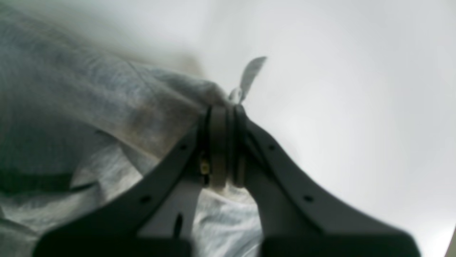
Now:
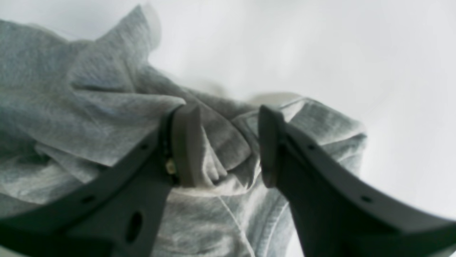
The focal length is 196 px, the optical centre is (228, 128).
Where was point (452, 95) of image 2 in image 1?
[368, 165]
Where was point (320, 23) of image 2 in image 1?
[306, 110]
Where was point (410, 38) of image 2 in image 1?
[350, 129]
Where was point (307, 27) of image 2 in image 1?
[299, 110]
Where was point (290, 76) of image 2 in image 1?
[285, 137]
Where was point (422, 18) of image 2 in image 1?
[358, 119]
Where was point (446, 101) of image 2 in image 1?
[365, 168]
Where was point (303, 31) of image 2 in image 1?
[296, 112]
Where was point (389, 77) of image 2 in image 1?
[338, 148]
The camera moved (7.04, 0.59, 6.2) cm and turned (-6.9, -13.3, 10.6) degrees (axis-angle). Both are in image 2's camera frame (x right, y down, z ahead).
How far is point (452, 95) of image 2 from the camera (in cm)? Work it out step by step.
Same point in image 1: (368, 165)
Lens distortion: too large to triangulate
Estimated depth ≈ 14.7 cm
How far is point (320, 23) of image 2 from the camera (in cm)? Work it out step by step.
Same point in image 1: (306, 110)
Lens distortion: small
With the camera's turn undone = (306, 110) rotated by (6.9, 13.3, -10.6) degrees = (360, 61)
Parallax in x = 360 − 320 = 40 px
Pixels from centre = 360 − 228 = 132 px
Depth = (focal length × move right − pixels from centre × move ahead) ÷ parallax = (196 × 7.04 − 132 × 6.2) ÷ 40 = (1379.84 − 818.4) ÷ 40 = 561.44 ÷ 40 = 14.0 cm
